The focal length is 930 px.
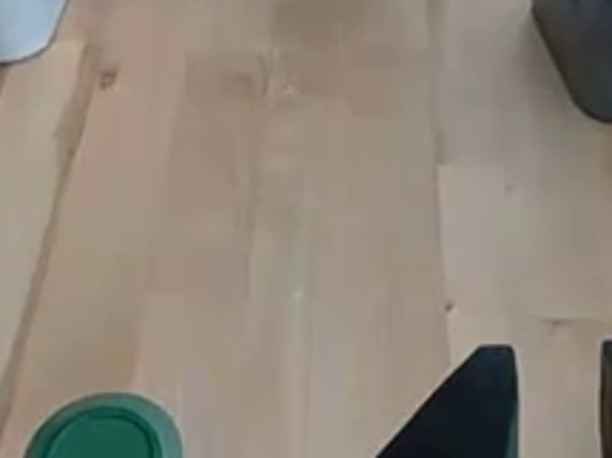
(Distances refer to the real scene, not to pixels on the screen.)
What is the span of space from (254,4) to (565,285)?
26.6 cm

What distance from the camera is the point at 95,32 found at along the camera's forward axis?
0.561 metres

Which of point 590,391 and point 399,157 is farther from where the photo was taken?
point 399,157

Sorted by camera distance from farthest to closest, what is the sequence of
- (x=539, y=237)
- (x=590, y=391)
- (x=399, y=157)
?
(x=399, y=157)
(x=539, y=237)
(x=590, y=391)

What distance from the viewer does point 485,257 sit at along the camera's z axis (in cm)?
45.8

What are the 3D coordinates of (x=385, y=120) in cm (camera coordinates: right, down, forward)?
(4.6, -6.0, 51.6)

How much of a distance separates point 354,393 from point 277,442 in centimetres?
4.0

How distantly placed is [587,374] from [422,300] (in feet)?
0.281

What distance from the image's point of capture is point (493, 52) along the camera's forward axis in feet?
1.815

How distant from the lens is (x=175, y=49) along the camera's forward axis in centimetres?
55.3

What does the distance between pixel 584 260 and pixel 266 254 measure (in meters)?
0.160

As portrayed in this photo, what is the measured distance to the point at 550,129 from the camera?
0.512 meters

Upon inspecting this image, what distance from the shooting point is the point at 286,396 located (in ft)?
1.350

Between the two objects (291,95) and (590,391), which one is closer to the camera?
(590,391)

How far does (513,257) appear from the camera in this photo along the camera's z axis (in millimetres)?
457

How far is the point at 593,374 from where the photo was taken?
16.30 inches

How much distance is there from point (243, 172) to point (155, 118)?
0.062 metres

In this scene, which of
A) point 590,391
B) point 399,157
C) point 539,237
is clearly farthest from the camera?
point 399,157

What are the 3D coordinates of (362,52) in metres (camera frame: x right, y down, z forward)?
(0.036, -0.105, 0.552)

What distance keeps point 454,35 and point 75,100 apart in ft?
0.730

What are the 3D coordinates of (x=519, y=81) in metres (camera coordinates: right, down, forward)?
(0.128, -0.088, 0.537)

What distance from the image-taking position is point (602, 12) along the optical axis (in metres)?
0.496
